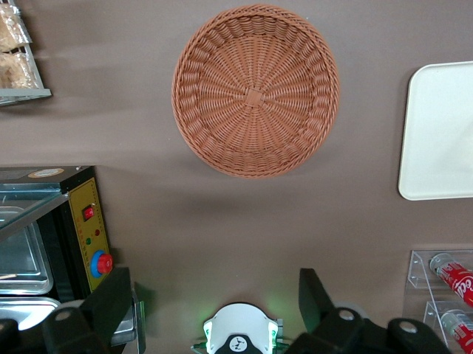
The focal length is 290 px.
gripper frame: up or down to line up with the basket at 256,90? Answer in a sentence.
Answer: You'd move up.
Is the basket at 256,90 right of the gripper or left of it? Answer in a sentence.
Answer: The basket at 256,90 is positioned to the gripper's right.
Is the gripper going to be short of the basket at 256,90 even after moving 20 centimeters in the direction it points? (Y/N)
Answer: Y.
